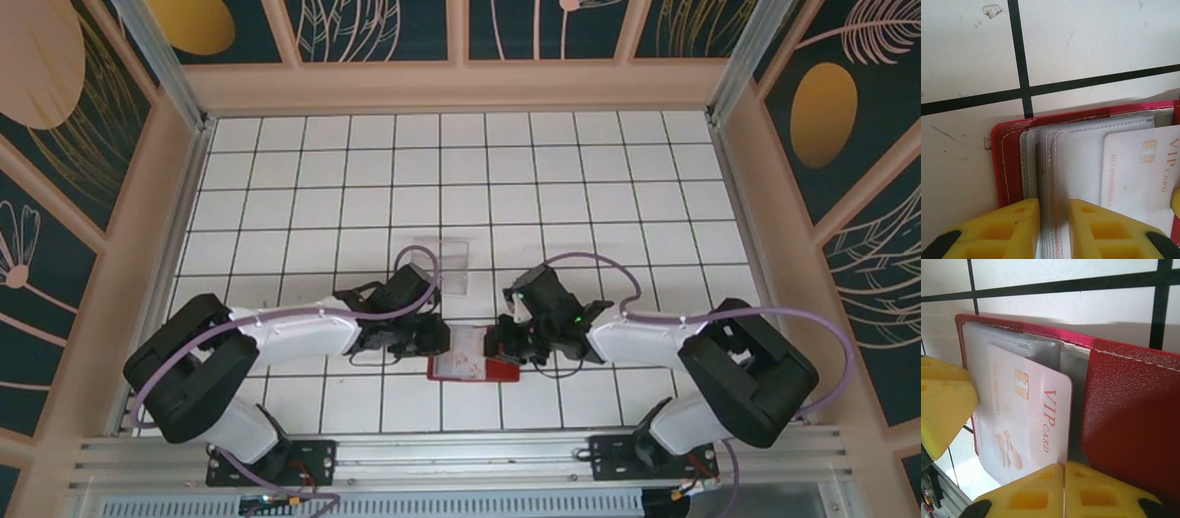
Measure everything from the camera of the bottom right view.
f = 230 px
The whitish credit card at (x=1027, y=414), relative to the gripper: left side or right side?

My answer: left.

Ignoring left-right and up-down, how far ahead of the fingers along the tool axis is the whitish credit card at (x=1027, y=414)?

The whitish credit card at (x=1027, y=414): 1.5 centimeters.

